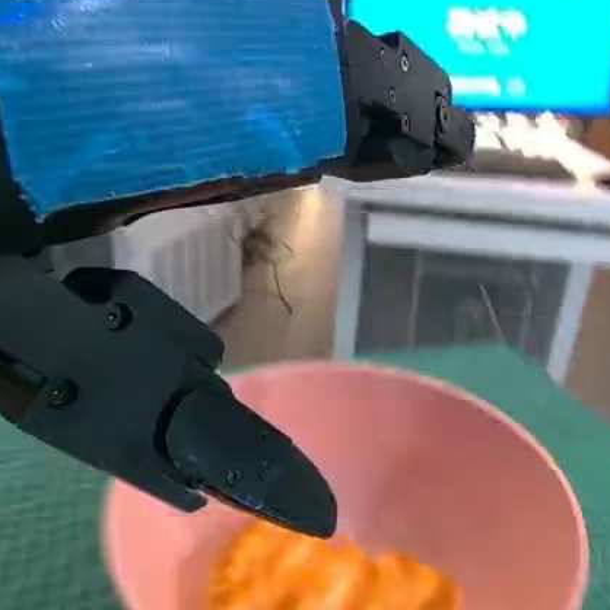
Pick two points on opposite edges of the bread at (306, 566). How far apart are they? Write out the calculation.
Real size ≈ 9.2 cm
Edges: (215, 566), (429, 566)
Apparent size = 429 − 215 = 214 px
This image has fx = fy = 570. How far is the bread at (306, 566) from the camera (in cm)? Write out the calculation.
Depth = focal length × real size ÷ apparent size = 570 × 9.2 ÷ 214 = 24.5 cm
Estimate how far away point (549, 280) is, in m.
1.336
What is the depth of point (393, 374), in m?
0.321
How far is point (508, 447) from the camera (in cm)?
27.8
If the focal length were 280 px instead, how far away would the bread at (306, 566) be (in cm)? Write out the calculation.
Depth = focal length × real size ÷ apparent size = 280 × 9.2 ÷ 214 = 12.0 cm
